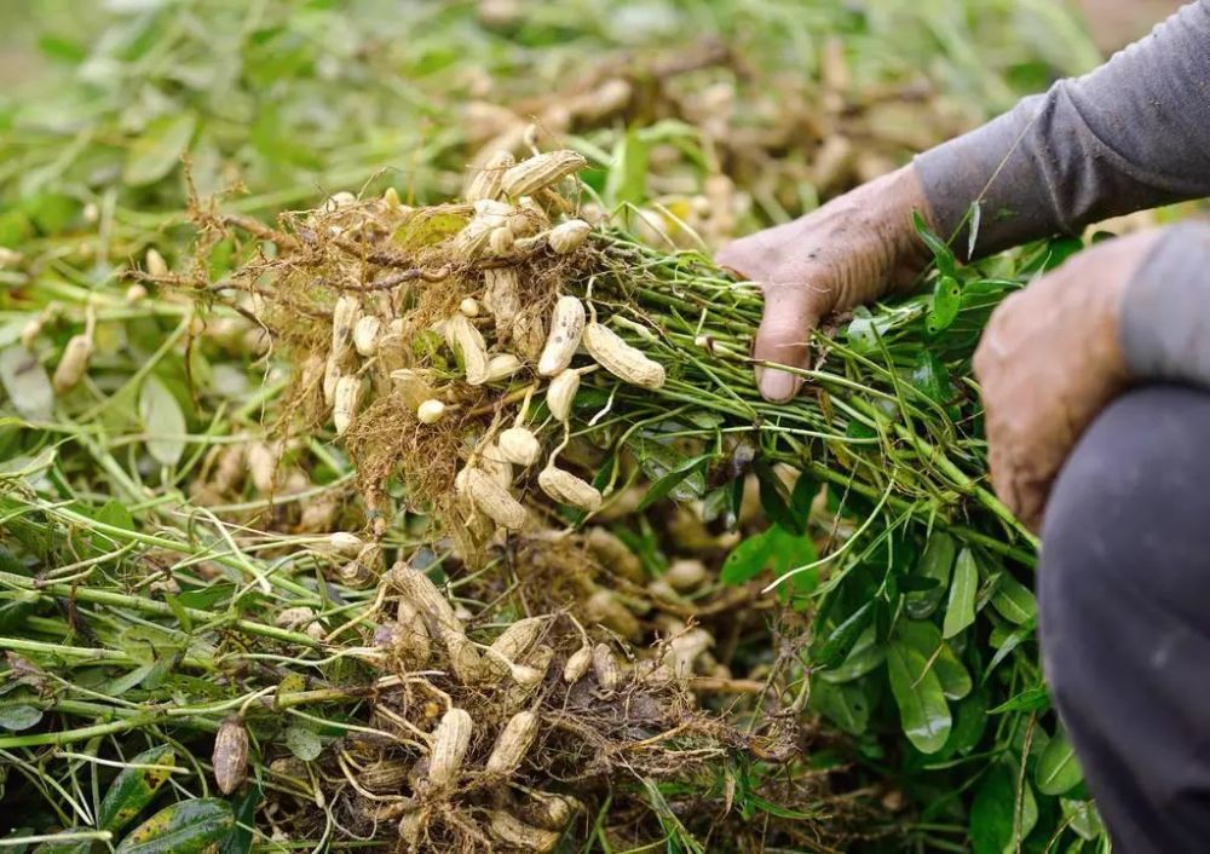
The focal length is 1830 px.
Seen from the camera, the green leaf located at (182, 829) lies at a depth of 30.0 inches.
The real-world width of the green leaf located at (182, 829) is close to 0.8 inches.
The length of the green leaf located at (182, 829) is about 2.0 inches.
